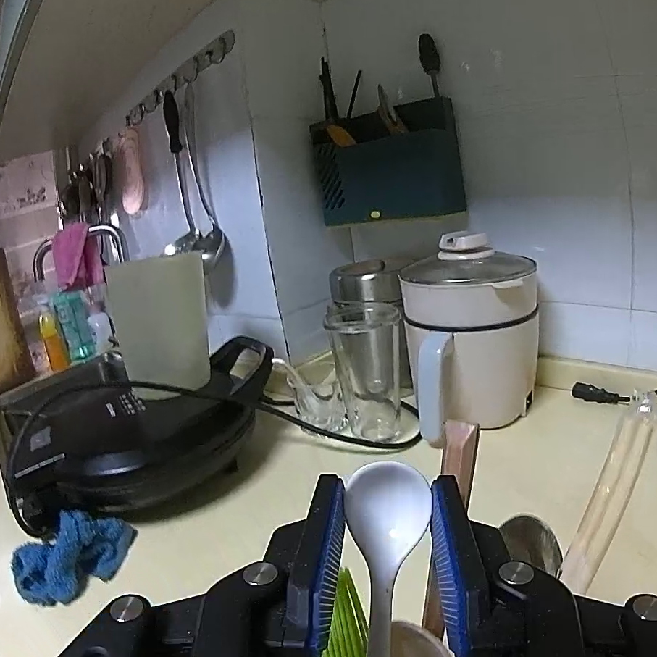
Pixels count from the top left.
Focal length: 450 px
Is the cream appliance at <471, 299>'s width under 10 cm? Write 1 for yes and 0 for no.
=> 0
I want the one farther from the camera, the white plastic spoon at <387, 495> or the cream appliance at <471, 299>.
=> cream appliance
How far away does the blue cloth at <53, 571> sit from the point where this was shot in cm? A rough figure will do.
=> 30
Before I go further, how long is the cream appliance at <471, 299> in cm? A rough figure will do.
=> 23
